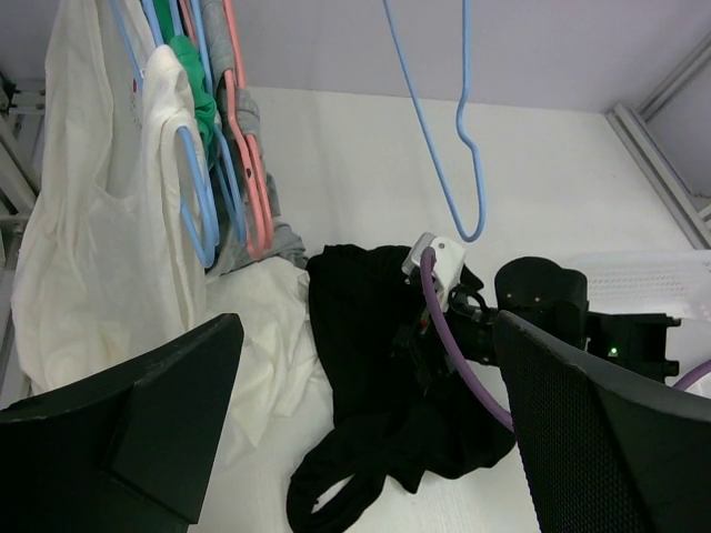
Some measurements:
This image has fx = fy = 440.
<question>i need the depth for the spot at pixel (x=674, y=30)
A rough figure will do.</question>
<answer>Somewhere near 785 mm.</answer>
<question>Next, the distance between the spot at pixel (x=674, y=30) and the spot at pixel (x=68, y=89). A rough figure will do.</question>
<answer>My estimate is 967 mm.</answer>
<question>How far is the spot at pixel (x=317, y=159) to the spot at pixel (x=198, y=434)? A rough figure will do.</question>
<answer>About 603 mm.</answer>
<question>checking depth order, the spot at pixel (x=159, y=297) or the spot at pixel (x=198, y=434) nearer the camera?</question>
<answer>the spot at pixel (x=198, y=434)</answer>
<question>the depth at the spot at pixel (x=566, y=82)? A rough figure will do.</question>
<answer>Depth: 847 mm.</answer>
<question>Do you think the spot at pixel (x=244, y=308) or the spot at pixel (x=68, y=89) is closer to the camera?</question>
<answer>Looks like the spot at pixel (x=68, y=89).</answer>
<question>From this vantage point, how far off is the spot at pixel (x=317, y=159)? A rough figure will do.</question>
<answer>I'd say 678 mm.</answer>
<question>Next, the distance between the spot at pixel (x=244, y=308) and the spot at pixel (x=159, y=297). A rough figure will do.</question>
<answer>Around 223 mm, point to point.</answer>
